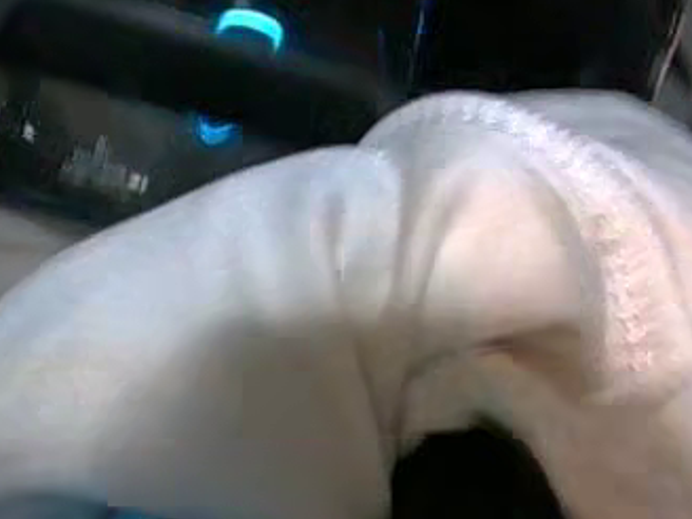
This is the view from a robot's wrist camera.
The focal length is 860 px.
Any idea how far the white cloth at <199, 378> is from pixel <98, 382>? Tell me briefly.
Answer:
About 0.8 centimetres.
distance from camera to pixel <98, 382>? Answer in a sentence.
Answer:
It's about 6.6 centimetres away.
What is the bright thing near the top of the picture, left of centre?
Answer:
It is a curved, glowing blue-green light.
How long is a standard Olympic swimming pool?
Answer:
A standard Olympic swimming pool is 50 metres long.
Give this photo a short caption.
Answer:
Close-up of folded pale fabric
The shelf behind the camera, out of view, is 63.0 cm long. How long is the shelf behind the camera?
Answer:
63.0 cm
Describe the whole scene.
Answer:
Pale, whitish fabric fills most of the view, with soft folds and a textured band curving down the right side. Behind it the background is dark, with glowing blue-green spots at the upper left. A black area shows at the bottom, right of centre.
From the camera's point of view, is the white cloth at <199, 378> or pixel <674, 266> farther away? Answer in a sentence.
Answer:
Pixel <674, 266> is further.
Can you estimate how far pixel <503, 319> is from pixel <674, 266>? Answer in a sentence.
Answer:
I get 2.1 centimetres.
